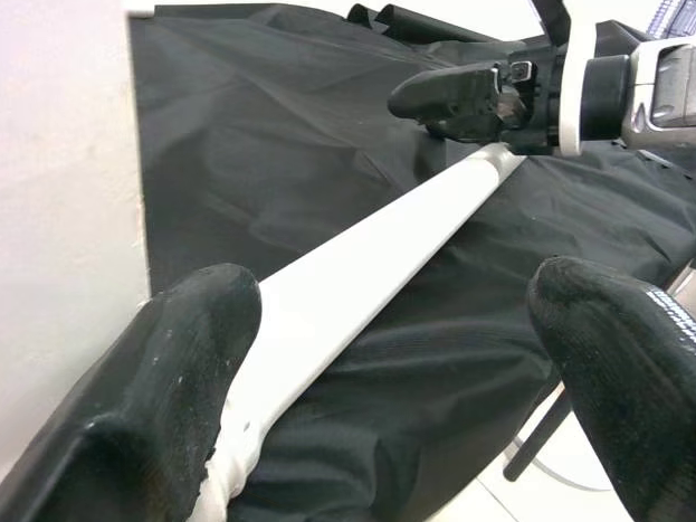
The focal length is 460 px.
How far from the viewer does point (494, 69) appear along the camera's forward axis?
9.77 inches

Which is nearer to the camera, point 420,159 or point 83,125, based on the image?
point 83,125

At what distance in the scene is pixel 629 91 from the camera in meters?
0.226

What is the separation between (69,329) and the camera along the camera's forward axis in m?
0.071

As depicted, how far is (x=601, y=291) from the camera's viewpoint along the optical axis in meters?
0.076

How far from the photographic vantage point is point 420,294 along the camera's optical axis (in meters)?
0.211

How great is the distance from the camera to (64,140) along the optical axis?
64 mm

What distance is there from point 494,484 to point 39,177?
3.019 ft

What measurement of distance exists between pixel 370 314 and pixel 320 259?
0.026 meters

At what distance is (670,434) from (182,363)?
67 millimetres

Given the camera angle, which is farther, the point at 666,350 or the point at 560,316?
the point at 560,316

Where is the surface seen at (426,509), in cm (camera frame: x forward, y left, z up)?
(15.5, -2.7, -8.5)

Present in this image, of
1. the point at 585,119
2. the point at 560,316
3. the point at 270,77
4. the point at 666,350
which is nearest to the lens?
the point at 666,350

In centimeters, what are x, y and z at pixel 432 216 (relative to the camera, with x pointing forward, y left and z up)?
(20.2, -3.8, 2.0)

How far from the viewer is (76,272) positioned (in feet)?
0.223

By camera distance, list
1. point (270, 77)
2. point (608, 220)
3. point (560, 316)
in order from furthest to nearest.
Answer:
point (270, 77) → point (608, 220) → point (560, 316)

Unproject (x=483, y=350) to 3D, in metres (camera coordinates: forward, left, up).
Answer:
(0.194, -0.058, -0.038)

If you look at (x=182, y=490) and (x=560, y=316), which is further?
(x=560, y=316)

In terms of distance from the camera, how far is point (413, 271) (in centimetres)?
18.4

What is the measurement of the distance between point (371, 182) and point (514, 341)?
0.421 ft

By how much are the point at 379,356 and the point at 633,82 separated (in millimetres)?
188

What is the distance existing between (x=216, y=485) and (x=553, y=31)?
0.268 meters

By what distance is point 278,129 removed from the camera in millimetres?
318
